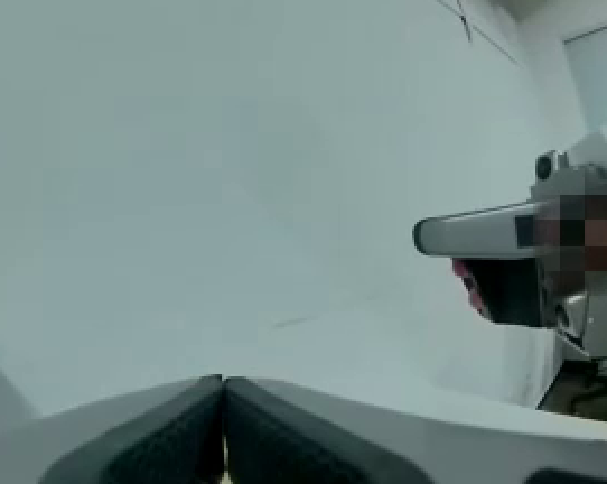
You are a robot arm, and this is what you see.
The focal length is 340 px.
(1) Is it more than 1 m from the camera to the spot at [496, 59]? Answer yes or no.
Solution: yes
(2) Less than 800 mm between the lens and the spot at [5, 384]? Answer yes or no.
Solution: yes
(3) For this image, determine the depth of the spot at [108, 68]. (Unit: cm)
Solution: 43.9
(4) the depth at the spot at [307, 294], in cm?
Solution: 69.5
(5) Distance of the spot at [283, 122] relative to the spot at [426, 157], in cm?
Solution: 53.4
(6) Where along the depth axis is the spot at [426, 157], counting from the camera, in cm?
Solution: 100.6
